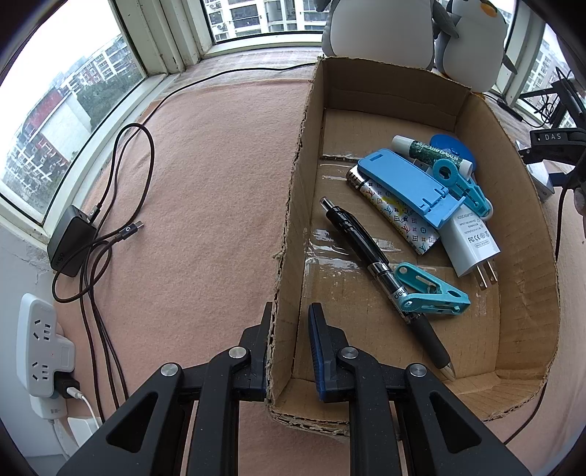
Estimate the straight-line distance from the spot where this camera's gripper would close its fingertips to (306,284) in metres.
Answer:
0.02

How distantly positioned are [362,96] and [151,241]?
0.796 feet

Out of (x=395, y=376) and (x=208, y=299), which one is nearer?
(x=395, y=376)

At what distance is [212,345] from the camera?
0.13 metres

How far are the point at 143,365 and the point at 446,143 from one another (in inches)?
12.57

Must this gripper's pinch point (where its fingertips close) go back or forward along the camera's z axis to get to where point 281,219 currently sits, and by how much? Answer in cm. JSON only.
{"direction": "forward", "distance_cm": 3.2}

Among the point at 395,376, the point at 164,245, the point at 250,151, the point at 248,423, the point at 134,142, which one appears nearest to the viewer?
the point at 395,376

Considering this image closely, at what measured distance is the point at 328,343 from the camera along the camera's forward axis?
8.6 cm

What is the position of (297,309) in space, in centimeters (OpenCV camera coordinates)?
(0.2, 3.4, 12.3)

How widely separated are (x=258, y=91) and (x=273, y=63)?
0.383ft

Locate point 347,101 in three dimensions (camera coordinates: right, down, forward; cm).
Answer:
(5.5, -15.2, 19.1)

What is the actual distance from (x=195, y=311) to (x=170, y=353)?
39mm

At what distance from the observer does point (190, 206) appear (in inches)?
6.88

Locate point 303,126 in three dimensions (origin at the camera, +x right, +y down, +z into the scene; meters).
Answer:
(0.005, -0.066, 0.108)

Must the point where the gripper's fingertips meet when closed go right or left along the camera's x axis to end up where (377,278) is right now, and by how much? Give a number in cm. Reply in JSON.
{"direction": "right", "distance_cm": 4.9}

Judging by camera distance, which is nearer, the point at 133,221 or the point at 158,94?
the point at 133,221

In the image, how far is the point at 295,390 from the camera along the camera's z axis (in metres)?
0.09

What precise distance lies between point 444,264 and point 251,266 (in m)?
0.14

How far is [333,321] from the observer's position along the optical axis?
12.8 cm

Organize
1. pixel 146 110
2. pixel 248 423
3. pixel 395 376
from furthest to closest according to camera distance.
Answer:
pixel 146 110
pixel 248 423
pixel 395 376

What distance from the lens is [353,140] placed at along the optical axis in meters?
0.18

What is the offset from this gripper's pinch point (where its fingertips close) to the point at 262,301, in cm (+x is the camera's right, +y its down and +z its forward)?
(-2.1, -0.1, 1.2)

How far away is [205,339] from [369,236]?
4.98 inches

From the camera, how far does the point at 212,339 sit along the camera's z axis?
13.5cm

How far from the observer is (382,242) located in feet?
0.47

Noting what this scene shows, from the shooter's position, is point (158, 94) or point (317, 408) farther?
point (158, 94)

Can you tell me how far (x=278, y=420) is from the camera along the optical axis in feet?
0.20
